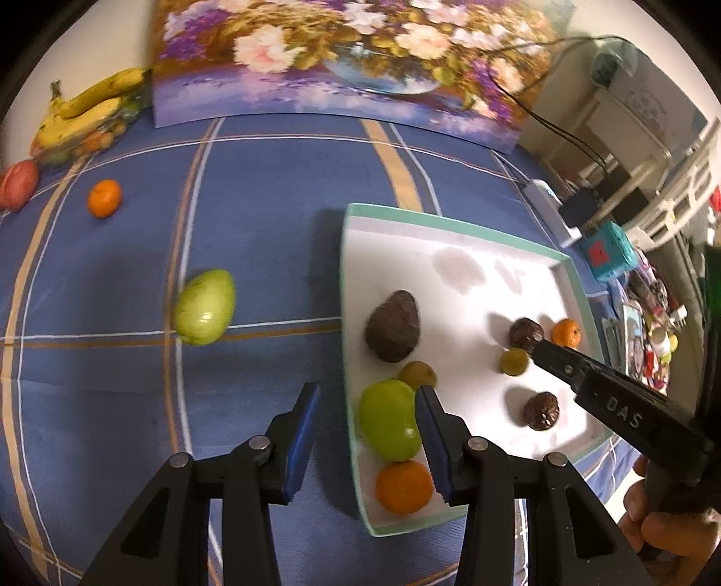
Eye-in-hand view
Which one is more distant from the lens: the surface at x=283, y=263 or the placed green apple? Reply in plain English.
The farther one is the surface at x=283, y=263.
